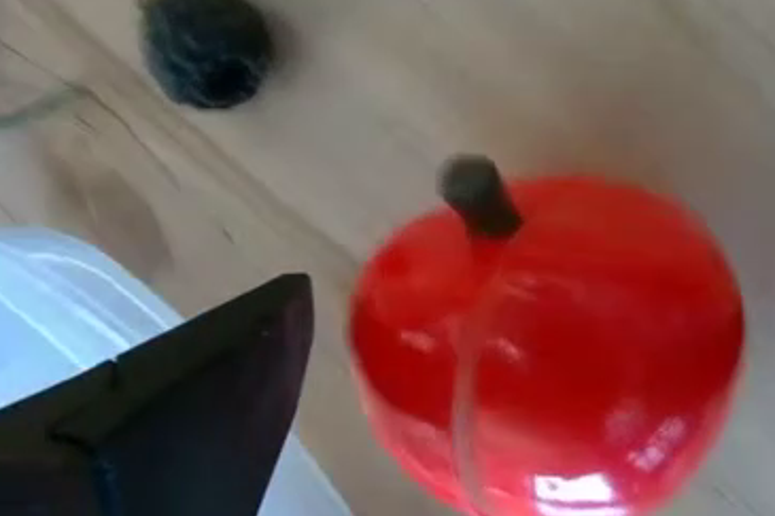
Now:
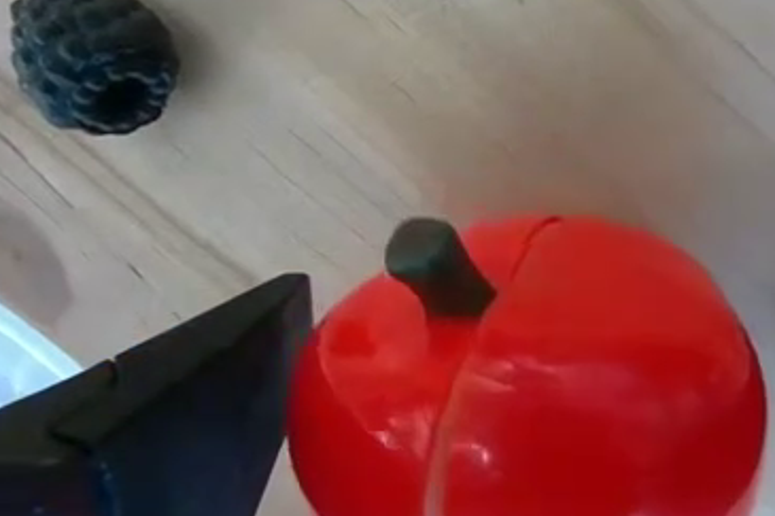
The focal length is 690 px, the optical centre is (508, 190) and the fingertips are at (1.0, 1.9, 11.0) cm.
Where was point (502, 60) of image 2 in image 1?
[553, 50]
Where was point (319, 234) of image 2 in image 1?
[386, 201]
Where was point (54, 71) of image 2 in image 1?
[178, 54]
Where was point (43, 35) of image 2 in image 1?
[171, 23]
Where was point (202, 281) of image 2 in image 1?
[284, 244]
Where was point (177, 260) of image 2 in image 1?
[263, 224]
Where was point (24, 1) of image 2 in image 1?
out of view
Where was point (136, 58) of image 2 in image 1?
[242, 45]
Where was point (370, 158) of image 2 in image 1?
[433, 132]
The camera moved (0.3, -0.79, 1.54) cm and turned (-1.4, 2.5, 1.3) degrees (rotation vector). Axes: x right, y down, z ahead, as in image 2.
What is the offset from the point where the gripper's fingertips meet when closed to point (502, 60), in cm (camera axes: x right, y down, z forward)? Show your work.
Match in image 1: (553, 50)
Lens distortion: small
With the camera's turn undone = (553, 50) rotated by (1.4, -2.5, -1.3) degrees = (520, 32)
Disparity in y = 32 − 60 = -28 px
Pixels from centre = 32 − 190 = -158 px
Depth = (focal length × move down − pixels from centre × move ahead) ÷ disparity = (690 × (-0.79) − (-158) × 1.54) ÷ (-28) = (-545.1 − (-243.32)) ÷ (-28) = -301.78 ÷ (-28) = 10.8 cm
Right of the camera = (x − centre x) × depth ÷ focal length = (502 − 508) × 10.8 ÷ 690 = -0.1 cm
Down from the camera = (y − centre y) × depth ÷ focal length = (60 − 190) × 10.8 ÷ 690 = -2.0 cm
Offset = (right, down, depth) − fingertips = (-0.1, -2.0, 10.8) − (1.0, 1.9, 11.0) = (-1.1, -3.9, -0.2) cm
Between the fingers? no
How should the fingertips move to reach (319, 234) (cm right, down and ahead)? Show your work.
Match in image 1: (386, 201)
Lens distortion: small
With the camera's turn undone = (386, 201) rotated by (1.4, -2.5, -1.3) degrees = (355, 187)
Disparity in y = 187 − 234 = -47 px
Pixels from centre = 187 − 190 = -3 px
Depth = (focal length × move down − pixels from centre × move ahead) ÷ disparity = (690 × (-0.79) − (-3) × 1.54) ÷ (-47) = (-545.1 − (-4.62)) ÷ (-47) = -540.48 ÷ (-47) = 11.5 cm
Right of the camera = (x − centre x) × depth ÷ focal length = (319 − 508) × 11.5 ÷ 690 = -3.1 cm
Down from the camera = (y − centre y) × depth ÷ focal length = (234 − 190) × 11.5 ÷ 690 = 0.7 cm
Offset = (right, down, depth) − fingertips = (-3.1, 0.7, 11.5) − (1.0, 1.9, 11.0) = (-4.1, -1.2, 0.5) cm
Between the fingers? maybe
